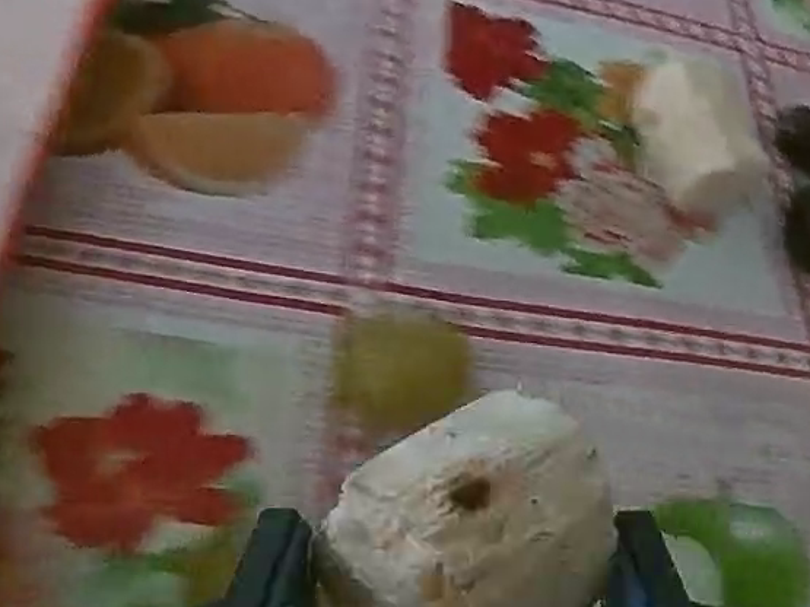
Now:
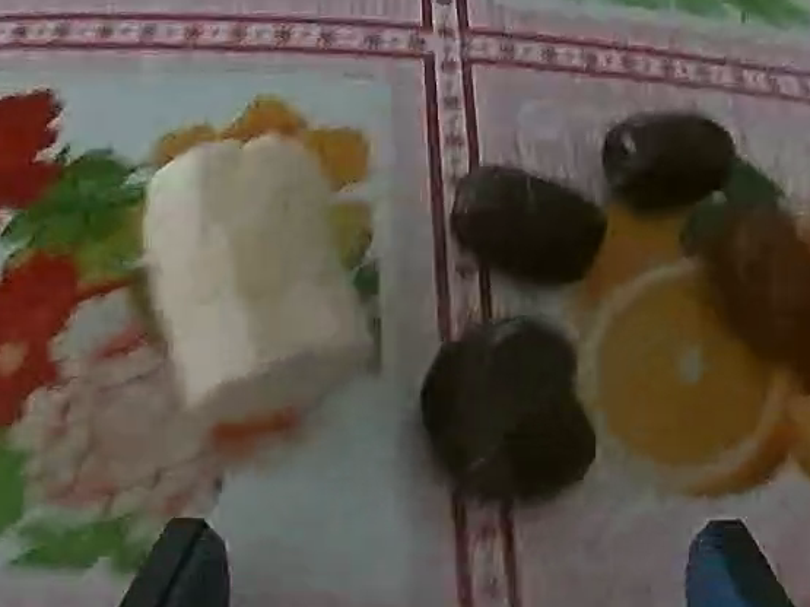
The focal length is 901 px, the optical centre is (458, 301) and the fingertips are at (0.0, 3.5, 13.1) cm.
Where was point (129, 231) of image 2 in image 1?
[599, 107]
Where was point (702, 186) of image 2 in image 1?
out of view
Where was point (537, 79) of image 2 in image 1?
[798, 74]
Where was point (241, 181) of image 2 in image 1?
[706, 76]
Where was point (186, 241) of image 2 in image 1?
[681, 102]
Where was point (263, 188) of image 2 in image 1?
[718, 84]
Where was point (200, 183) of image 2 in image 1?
[685, 73]
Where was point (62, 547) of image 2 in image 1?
[593, 265]
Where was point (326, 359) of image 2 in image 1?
[760, 172]
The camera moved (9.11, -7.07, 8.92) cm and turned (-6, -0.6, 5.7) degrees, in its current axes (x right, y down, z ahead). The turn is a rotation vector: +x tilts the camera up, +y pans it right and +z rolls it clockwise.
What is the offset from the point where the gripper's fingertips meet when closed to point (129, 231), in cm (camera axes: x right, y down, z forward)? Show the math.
In image 1: (599, 107)
Lens distortion: large, but it has little effect on this depth
With the camera's turn undone = (599, 107) rotated by (6, 0.6, -5.7) degrees = (588, -9)
Disparity in x = 588 − 129 = 459 px
Pixels from centre = 588 − 458 = 130 px
Depth = (focal length × move right − pixels from centre × move ahead) / disparity = (901 × 9.11 − 130 × 8.92) / 459 = (8208.11 − 1159.6) / 459 = 7048.51 / 459 = 15.4 cm
Right of the camera ≈ -5.9 cm
Down from the camera ≈ -1.3 cm
From the fingertips = (right, down, depth) − fingertips = (-5.9, -1.3, 15.4) − (0.0, 3.5, 13.1) = (-5.9, -4.8, 2.3) cm
If I closed now, would that point be between the fingertips? no
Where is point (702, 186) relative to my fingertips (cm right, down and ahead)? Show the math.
In image 1: out of view, so can't triangulate
Estimated depth ≈ 16.6 cm
Right of the camera = (x − centre x) × depth / focal length = (702 − 458) × 16.6 / 901 = 4.5 cm
Down from the camera = (y − centre y) × depth / focal length = (186 − 301) × 16.6 / 901 = -2.1 cm
From the fingertips = (right, down, depth) − fingertips = (4.5, -2.1, 16.6) − (0.0, 3.5, 13.1) = (4.5, -5.6, 3.5) cm
If I closed now, would that point be between the fingertips? no
